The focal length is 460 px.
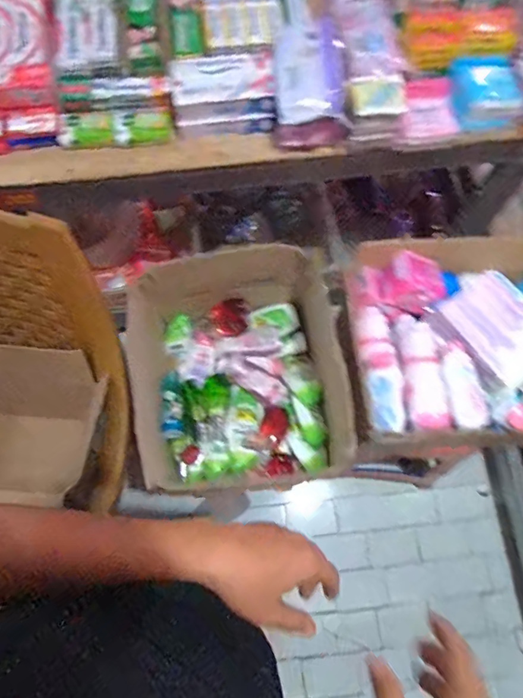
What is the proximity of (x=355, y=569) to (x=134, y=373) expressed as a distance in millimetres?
852

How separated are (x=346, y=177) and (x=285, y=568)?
1.283 m

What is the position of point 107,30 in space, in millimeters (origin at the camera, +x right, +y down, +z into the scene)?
(-251, -519, 753)

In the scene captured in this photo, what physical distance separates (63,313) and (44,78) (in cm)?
37.6

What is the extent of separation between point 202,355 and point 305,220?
797mm

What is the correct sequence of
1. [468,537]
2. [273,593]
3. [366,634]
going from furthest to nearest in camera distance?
[468,537]
[366,634]
[273,593]

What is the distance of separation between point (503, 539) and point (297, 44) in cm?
132.3

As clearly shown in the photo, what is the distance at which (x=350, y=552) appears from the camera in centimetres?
130.5

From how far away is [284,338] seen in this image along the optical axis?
3.040 feet

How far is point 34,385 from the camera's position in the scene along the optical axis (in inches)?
41.05

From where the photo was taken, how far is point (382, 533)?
53.22 inches

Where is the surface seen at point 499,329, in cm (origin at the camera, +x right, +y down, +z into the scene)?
(35.5, -2.9, 69.0)

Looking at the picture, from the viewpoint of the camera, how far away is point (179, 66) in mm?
737

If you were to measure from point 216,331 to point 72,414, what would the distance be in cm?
44.2

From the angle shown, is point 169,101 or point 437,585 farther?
point 437,585

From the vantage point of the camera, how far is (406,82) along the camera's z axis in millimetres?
738

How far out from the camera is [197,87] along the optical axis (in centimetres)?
72.6

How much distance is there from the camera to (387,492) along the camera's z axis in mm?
1355

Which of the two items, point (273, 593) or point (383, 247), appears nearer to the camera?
point (273, 593)

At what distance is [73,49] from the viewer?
74.7 centimetres

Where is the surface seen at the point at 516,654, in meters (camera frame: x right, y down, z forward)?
(0.668, 0.802, 1.214)

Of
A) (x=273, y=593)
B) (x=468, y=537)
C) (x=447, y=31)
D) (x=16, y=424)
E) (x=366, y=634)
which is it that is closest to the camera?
(x=273, y=593)

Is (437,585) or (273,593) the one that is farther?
(437,585)
